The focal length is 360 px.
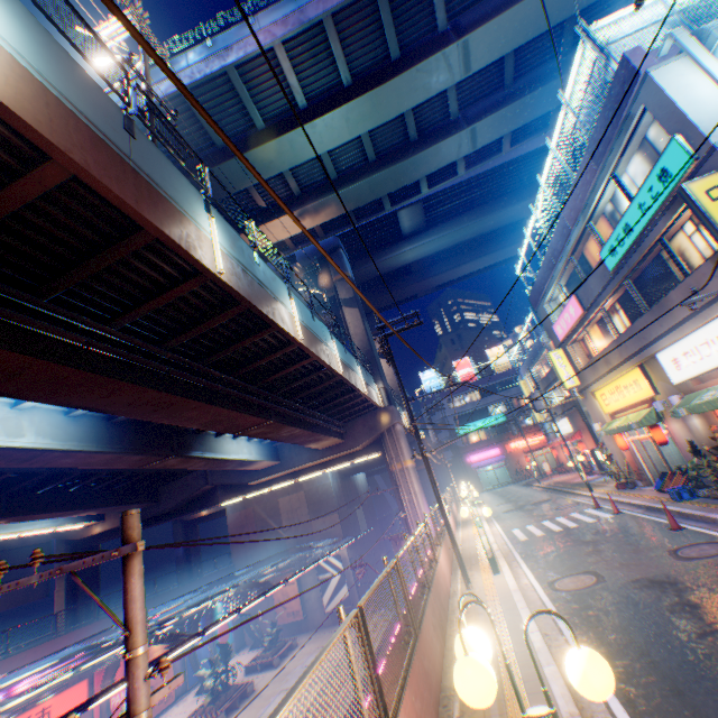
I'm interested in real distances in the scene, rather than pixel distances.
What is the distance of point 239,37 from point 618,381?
25617mm

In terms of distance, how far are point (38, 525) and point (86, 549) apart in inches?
343

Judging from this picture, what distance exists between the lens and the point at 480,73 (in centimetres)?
2178

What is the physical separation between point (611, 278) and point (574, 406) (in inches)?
744

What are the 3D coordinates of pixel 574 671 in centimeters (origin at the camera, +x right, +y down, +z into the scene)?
(145, 210, 241)

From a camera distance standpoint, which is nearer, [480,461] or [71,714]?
[71,714]

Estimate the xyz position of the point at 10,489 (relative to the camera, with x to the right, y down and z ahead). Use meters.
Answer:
(-19.21, 7.21, 19.80)

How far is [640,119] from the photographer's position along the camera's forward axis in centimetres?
1080

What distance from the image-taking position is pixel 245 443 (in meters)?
24.2

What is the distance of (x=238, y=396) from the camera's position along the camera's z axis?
1416cm

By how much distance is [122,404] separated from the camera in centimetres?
1077

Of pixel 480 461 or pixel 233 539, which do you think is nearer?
pixel 233 539

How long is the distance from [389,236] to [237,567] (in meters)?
36.9

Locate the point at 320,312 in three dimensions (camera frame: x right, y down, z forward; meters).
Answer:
(-4.73, -5.69, 43.88)

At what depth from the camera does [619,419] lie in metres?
18.4

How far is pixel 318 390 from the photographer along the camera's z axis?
20266mm

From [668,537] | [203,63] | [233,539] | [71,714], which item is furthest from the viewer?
[233,539]

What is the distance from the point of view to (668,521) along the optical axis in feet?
38.0

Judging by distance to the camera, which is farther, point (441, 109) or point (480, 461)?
point (480, 461)

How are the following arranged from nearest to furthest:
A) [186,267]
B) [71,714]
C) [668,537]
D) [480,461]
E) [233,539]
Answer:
[71,714] → [186,267] → [668,537] → [233,539] → [480,461]

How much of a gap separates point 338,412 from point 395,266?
18773mm

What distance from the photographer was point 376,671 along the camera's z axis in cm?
381

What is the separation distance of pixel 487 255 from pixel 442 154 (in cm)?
1828
